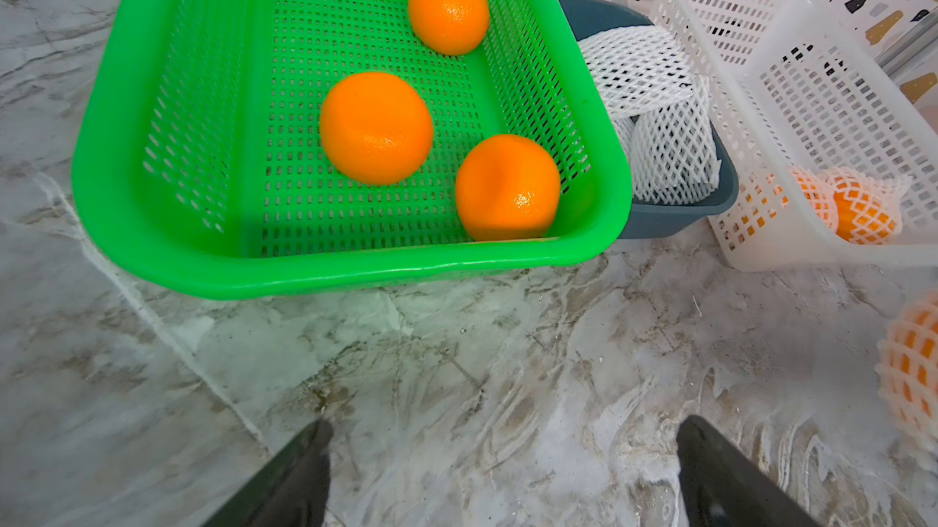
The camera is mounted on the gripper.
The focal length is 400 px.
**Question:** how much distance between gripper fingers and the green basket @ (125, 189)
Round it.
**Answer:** 18 centimetres

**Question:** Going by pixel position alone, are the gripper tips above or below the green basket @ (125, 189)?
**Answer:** below

